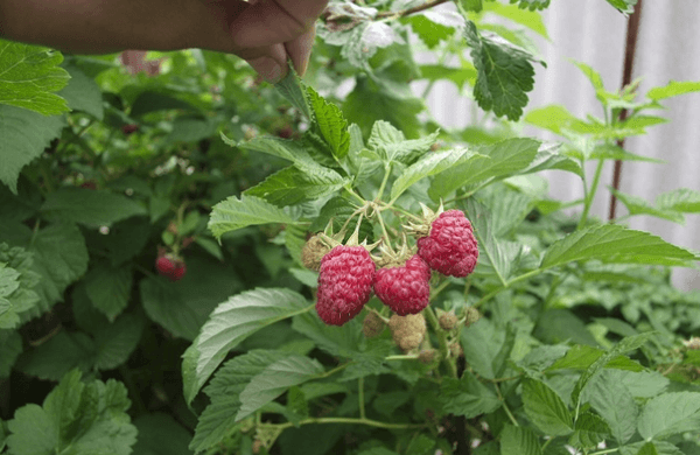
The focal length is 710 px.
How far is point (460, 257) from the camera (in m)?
0.218
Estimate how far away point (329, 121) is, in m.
0.227
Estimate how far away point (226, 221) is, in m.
0.240
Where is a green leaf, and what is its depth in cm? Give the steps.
Pixel: (615, 247)
Endpoints: (550, 246), (694, 256)
Size in pixels = sqrt((694 - 550)^2 + (256 - 246)^2) = 144 px
True size: about 4.9 cm
Depth = focal length * true size / size in pixels = 710 * 4.9 / 144 = 24.2 cm
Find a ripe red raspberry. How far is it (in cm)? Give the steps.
Pixel: (344, 284)
Endpoints: (331, 324), (356, 246)
Size in pixels = sqrt((356 - 331)^2 + (324 - 246)^2) = 82 px
True size: about 2.4 cm
Depth = focal length * true size / size in pixels = 710 * 2.4 / 82 = 20.8 cm
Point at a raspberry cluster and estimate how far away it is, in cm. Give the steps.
Pixel: (397, 278)
Endpoints: (317, 294), (476, 245)
Size in pixels = sqrt((476 - 317)^2 + (294 - 245)^2) = 166 px
True size: about 5.0 cm
Depth = focal length * true size / size in pixels = 710 * 5.0 / 166 = 21.4 cm
